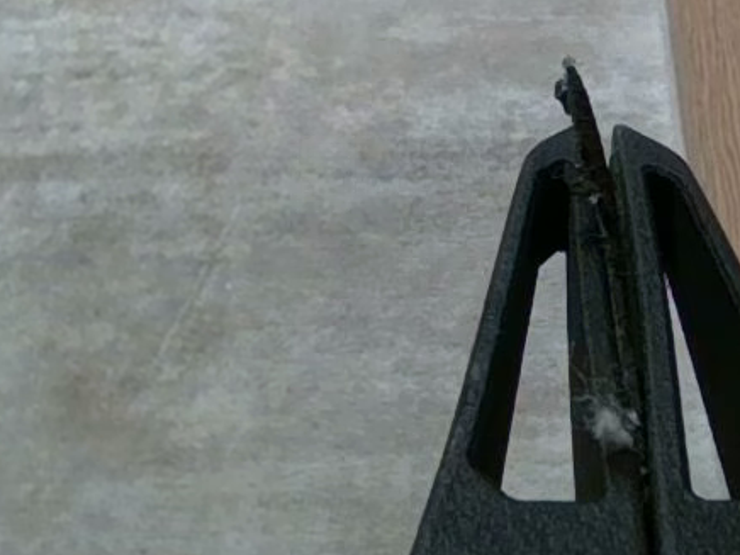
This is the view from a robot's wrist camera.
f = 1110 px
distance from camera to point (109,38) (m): 1.26
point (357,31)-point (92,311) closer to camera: point (92,311)
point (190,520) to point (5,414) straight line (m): 0.20
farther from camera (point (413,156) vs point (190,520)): point (413,156)
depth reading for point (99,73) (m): 1.23
